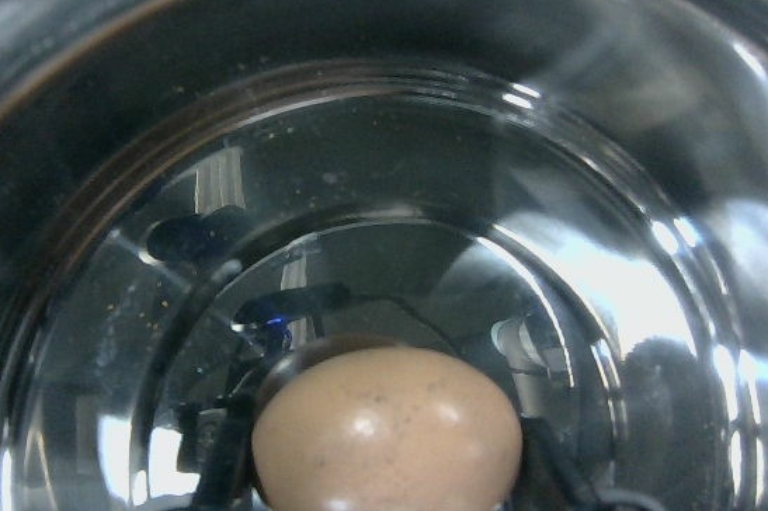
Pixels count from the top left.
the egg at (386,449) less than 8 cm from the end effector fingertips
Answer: yes
